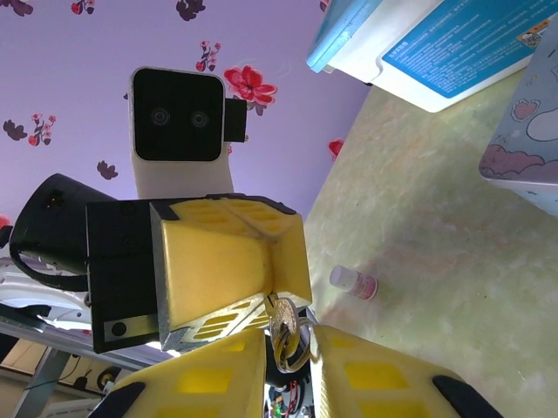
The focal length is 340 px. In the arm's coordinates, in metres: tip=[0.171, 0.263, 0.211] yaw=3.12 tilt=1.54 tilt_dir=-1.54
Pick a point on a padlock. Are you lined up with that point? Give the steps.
Padlock: pixel (289, 335)
Going straight down, the gripper lands at: (287, 342)
Error right in the image ≈ 0.005 m
Error up in the image ≈ -0.003 m
Image right, in the arm's axes = (cos(yaw), sin(yaw)) = (cos(3.12), sin(3.12)) = (-1.000, 0.022)
Image up, in the arm's axes = (-sin(yaw), cos(yaw)) = (-0.022, -1.000)
Move = error right * image right + error up * image up = 0.005 * (-1.000, 0.022) + (-0.003) * (-0.022, -1.000) = (-0.005, 0.003) m
Goal = tip + move = (0.171, 0.263) + (-0.005, 0.003) = (0.166, 0.266) m
Distance to move = sqrt((-0.005)^2 + 0.003^2) = 0.006 m
Lined up (within 0.02 m)? 0.006 < 0.02, so yes
